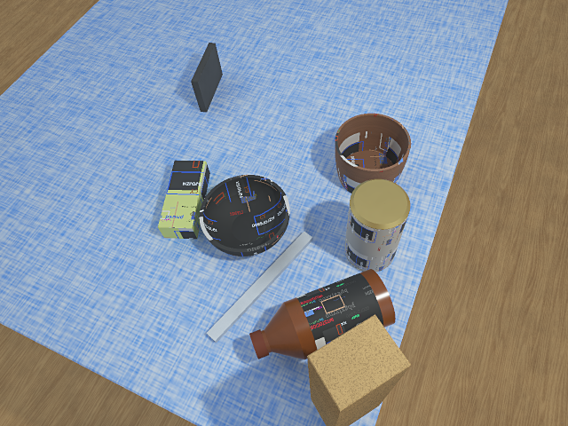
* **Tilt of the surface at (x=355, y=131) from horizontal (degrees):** 86
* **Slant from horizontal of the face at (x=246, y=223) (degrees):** 0
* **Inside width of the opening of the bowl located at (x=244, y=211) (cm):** 11
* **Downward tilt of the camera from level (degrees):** 59
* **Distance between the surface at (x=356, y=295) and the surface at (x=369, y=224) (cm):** 8
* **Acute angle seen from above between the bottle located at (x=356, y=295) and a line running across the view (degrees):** 21
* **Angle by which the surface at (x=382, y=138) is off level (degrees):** 84
